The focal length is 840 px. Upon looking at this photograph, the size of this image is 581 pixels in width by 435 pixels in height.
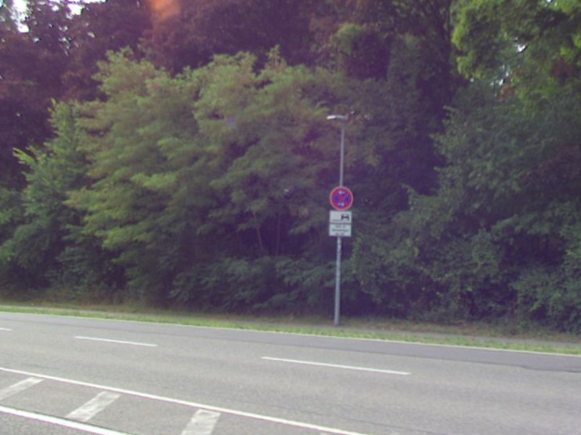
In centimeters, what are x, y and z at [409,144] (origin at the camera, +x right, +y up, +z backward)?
(360, 212, -2496)

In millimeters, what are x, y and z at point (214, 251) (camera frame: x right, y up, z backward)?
(-2564, -1160, -29172)

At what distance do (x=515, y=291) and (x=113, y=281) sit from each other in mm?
19259

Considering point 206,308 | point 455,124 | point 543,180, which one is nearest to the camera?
point 543,180

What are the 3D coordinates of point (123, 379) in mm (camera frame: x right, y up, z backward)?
(-2140, -2040, -10924)

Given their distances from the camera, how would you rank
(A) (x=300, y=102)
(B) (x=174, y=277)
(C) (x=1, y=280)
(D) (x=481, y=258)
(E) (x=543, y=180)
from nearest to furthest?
(E) (x=543, y=180) → (D) (x=481, y=258) → (A) (x=300, y=102) → (B) (x=174, y=277) → (C) (x=1, y=280)

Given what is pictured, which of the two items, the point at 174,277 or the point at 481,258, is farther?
the point at 174,277

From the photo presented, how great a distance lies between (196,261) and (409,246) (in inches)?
346

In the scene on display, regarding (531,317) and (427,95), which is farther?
(427,95)

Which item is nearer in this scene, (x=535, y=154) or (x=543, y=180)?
(x=543, y=180)

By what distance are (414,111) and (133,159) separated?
8.99m

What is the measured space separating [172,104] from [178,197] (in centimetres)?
278

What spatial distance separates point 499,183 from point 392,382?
9.90 meters

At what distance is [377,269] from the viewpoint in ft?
71.2

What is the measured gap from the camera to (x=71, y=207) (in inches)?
1194

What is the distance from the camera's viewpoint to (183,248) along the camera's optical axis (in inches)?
1131

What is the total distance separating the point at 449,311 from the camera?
20.6 metres

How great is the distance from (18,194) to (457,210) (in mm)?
25692

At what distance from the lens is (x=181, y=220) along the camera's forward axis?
2733cm

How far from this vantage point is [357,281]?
21.9 m

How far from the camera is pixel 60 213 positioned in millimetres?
35576

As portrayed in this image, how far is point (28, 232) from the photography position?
36.1 meters

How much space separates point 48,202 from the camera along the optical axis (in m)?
33.4
